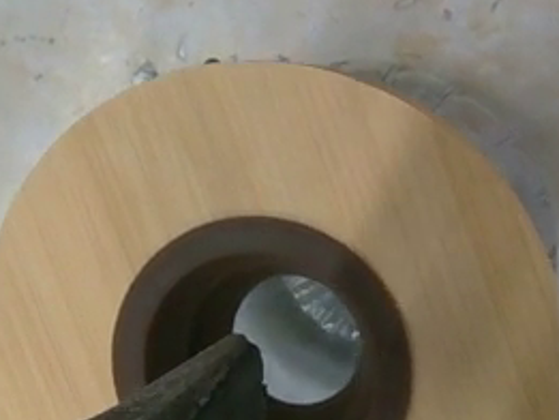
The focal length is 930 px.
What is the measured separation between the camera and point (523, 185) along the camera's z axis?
0.271 meters

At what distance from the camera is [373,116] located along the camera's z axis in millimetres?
165

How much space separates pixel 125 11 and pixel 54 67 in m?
0.030

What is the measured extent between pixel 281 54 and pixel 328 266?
0.134 m

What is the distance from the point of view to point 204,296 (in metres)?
0.191

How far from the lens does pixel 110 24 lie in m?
0.309

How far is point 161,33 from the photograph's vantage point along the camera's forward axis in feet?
0.996

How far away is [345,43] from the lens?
11.18 inches

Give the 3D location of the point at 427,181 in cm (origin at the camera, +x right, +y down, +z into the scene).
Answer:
(2.6, -0.5, 16.3)

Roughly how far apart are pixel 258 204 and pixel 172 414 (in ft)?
0.218

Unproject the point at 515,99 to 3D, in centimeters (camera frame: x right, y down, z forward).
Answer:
(7.0, -3.3, 26.9)

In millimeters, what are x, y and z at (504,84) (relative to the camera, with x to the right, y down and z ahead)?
(67, -37, 269)

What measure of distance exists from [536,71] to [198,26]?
0.345ft

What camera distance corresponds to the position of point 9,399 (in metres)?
0.204

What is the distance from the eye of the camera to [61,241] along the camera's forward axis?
7.59 inches

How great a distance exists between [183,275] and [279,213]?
0.92 inches

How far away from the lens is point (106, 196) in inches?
7.37
